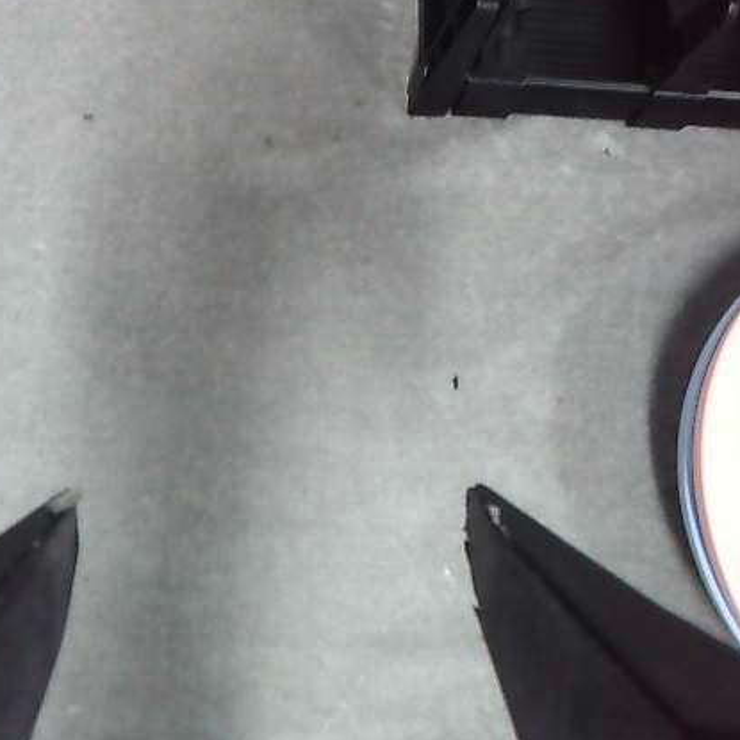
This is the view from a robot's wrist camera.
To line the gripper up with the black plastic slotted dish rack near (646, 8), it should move 160mm to the right and 74mm up.
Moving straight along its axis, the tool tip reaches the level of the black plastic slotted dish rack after 273mm.
